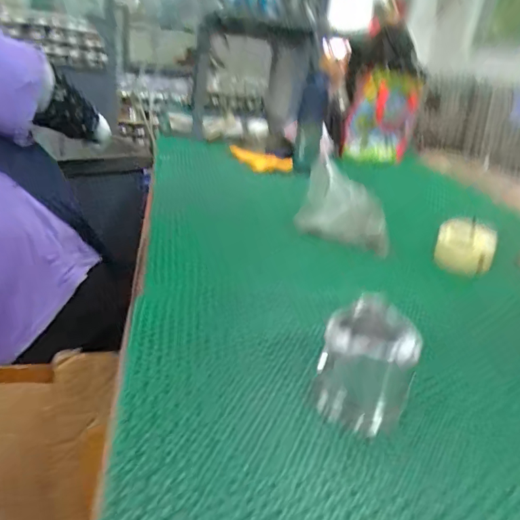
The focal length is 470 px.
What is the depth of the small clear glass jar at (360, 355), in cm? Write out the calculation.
Edges: (384, 296), (344, 428)
Real size ≈ 13.7 cm
Apparent size = √((384 − 344)² + (428 − 296)²) = 138 px
Distance = focal length × real size ÷ apparent size = 470 × 13.7 ÷ 138 = 46.7 cm
